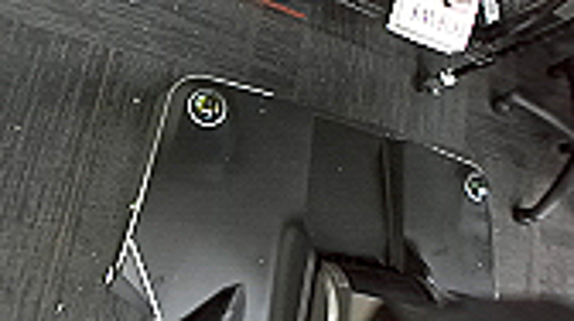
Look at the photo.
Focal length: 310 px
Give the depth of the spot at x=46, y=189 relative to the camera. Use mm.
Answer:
575 millimetres.
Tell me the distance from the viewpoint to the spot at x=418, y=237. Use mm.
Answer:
540 millimetres.
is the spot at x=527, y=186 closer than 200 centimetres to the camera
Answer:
Yes.
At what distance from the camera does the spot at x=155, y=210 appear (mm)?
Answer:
388 millimetres.
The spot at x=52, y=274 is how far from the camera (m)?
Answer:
0.560 metres.
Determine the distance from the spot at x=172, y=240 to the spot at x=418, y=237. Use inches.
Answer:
16.1 inches.
